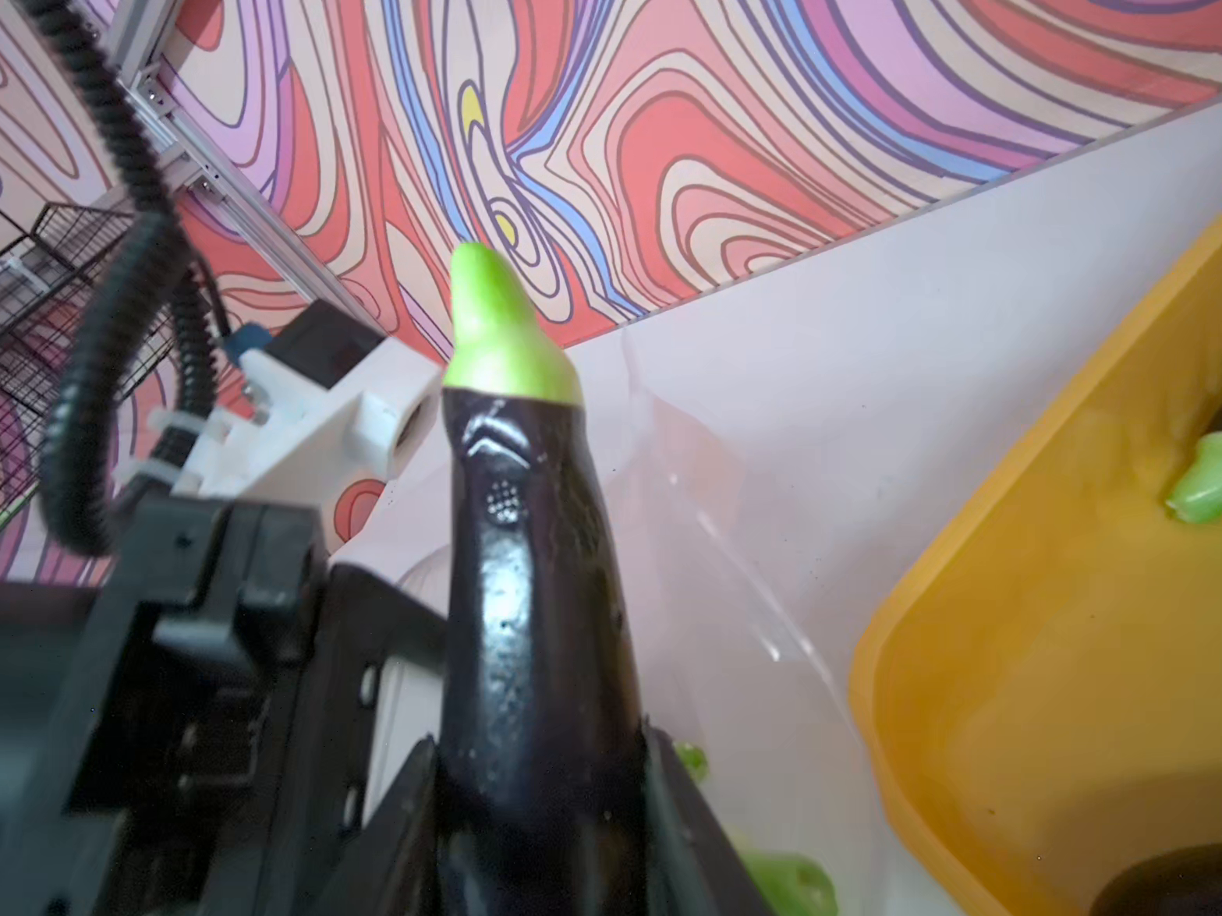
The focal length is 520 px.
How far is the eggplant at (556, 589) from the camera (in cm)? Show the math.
Actual size ≈ 3.1 cm
Edges: (450, 589), (621, 589)
Size in pixels = 621 − 450 = 171 px
Depth = focal length × actual size / size in pixels = 520 × 3.1 / 171 = 9.4 cm
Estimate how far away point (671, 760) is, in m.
0.085
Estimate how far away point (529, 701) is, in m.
0.084
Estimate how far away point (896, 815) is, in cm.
14.6
